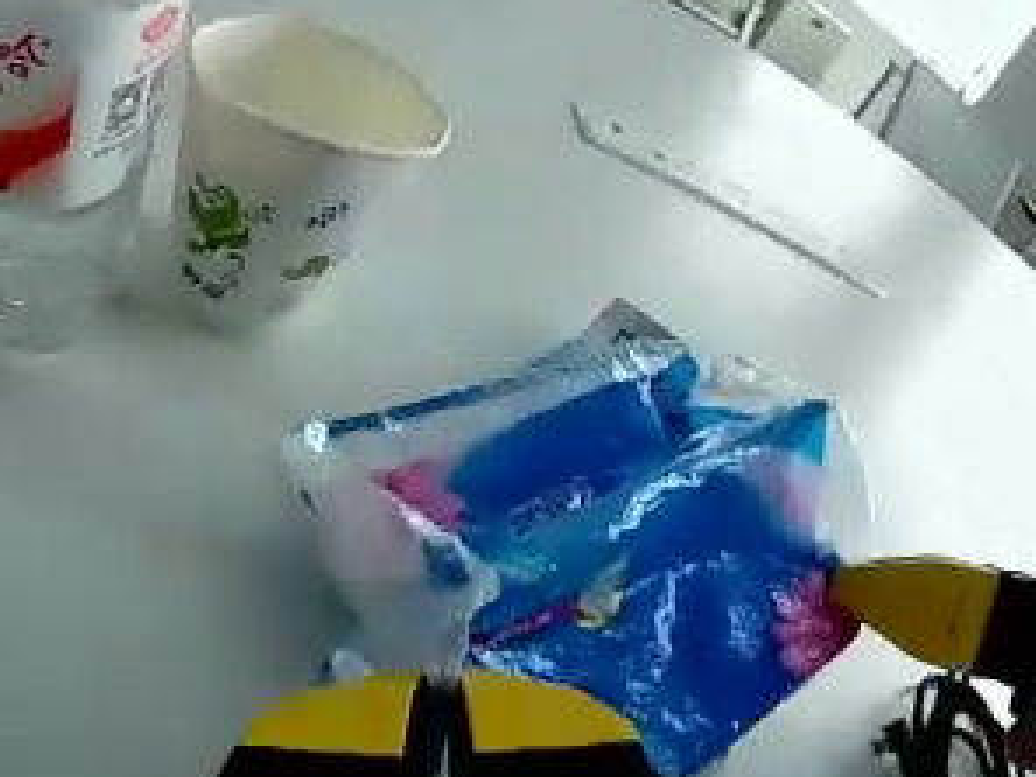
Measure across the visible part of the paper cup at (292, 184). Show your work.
Real size ≈ 9.4 cm
Edge pixels: (253, 330), (334, 29)
Size in the image = √((334 − 253)² + (330 − 29)²) = 312 px
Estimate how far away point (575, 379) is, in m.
0.177
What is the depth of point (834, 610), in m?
0.162
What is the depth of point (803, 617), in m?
0.156
